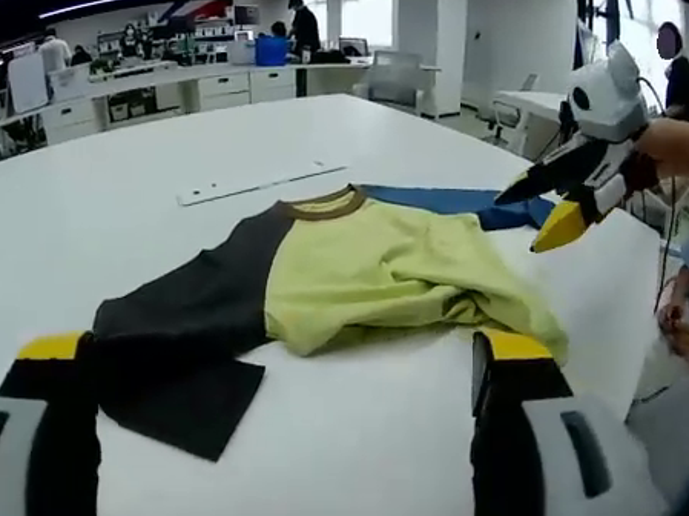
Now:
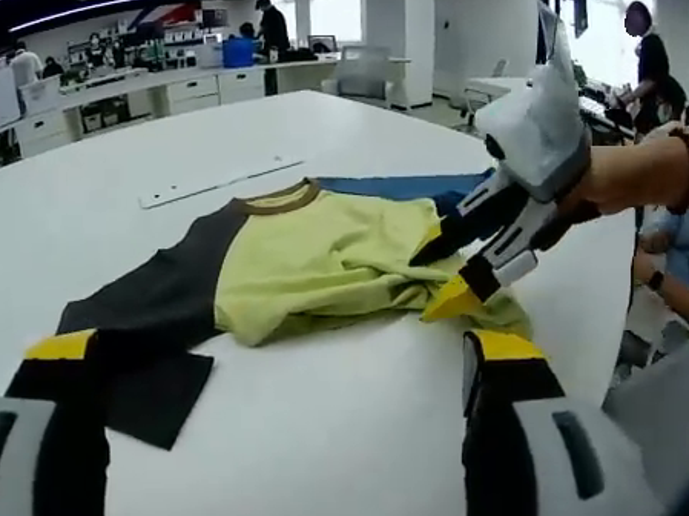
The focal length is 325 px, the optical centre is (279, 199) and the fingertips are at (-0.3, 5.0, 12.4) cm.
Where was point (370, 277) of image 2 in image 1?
[422, 289]
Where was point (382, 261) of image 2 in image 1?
[432, 273]
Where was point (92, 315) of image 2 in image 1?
[129, 316]
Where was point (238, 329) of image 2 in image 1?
[290, 338]
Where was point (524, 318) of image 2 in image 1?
[562, 337]
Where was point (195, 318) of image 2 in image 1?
[243, 325]
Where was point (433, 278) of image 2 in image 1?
[485, 290]
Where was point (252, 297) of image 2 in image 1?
[303, 306]
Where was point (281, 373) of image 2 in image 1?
[333, 385]
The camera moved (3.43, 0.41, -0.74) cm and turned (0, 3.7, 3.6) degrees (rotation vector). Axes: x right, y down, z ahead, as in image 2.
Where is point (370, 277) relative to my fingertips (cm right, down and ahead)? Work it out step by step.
In image 1: (422, 289)
Lens distortion: too large to triangulate
Depth ≈ 29.0 cm
Right of the camera ≈ 8.6 cm
Down from the camera ≈ 7.3 cm
Offset = (right, down, depth) − fingertips = (8.6, 7.3, 29.0) − (-0.3, 5.0, 12.4) = (8.9, 2.3, 16.6) cm
Would closing now pinch that exact spot? no
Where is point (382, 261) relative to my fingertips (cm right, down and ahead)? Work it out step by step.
In image 1: (432, 273)
Lens distortion: too large to triangulate
Depth ≈ 28.8 cm
Right of the camera ≈ 9.6 cm
Down from the camera ≈ 5.8 cm
Offset = (right, down, depth) − fingertips = (9.6, 5.8, 28.8) − (-0.3, 5.0, 12.4) = (9.9, 0.8, 16.4) cm
Would closing now pinch that exact spot? no
